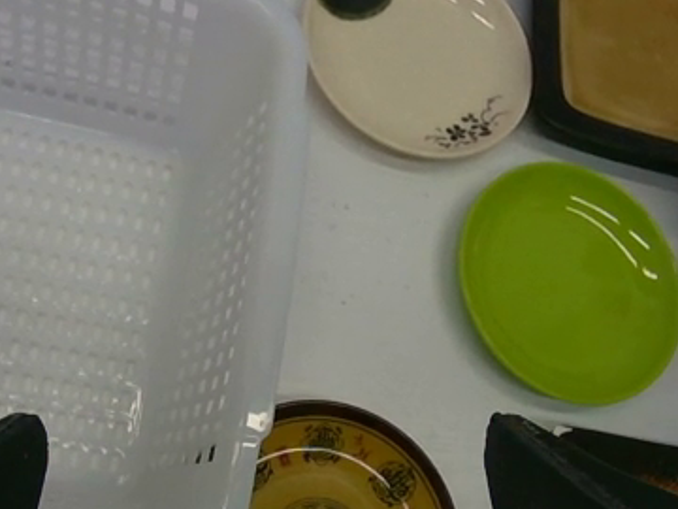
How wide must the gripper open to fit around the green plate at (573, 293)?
14.9 cm.

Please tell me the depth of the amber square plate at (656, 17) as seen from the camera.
51.3 cm.

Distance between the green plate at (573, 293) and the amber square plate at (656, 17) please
23.1 cm.

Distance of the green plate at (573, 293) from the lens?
43.9 cm.

